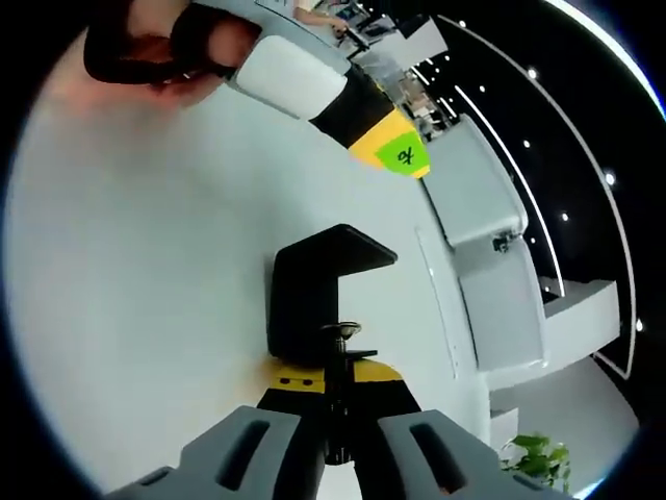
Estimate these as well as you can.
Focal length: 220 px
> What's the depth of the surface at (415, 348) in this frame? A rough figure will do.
23 centimeters.
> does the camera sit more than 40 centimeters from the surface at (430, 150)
Yes.
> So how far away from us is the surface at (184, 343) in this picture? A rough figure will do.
7 centimeters.
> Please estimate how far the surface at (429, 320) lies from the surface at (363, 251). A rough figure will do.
23 centimeters.
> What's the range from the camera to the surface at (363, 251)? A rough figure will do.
12 centimeters.
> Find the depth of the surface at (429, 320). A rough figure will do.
29 centimeters.
